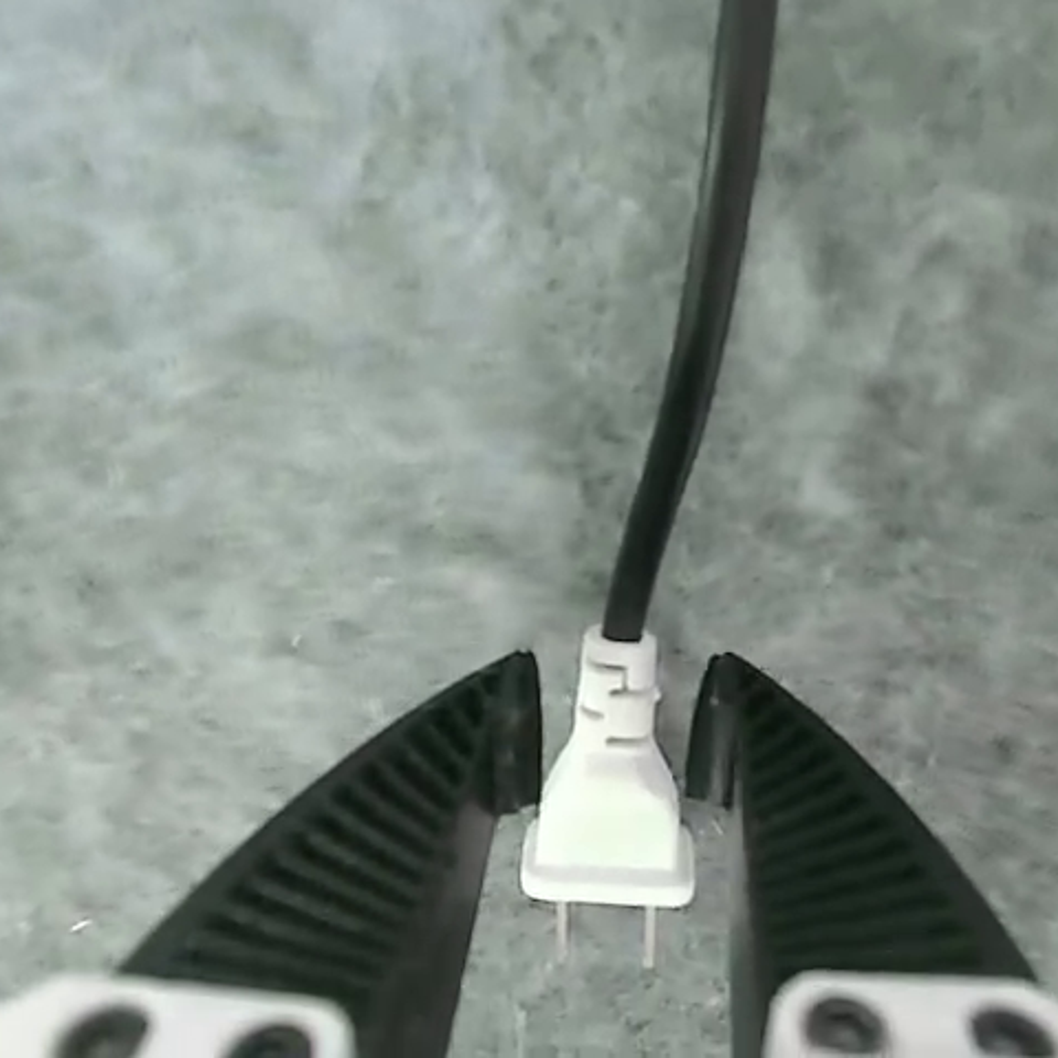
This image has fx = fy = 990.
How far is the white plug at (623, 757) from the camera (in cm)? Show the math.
Real size ≈ 3.4 cm
Edge pixels: (604, 905), (638, 643)
Size in the image = √((638 − 604)² + (905 − 643)²) = 264 px
Distance = focal length × real size / size in the image = 990 × 3.4 / 264 = 12.8 cm
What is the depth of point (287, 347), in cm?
12.4
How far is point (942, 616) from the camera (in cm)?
13.6
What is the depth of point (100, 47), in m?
0.11
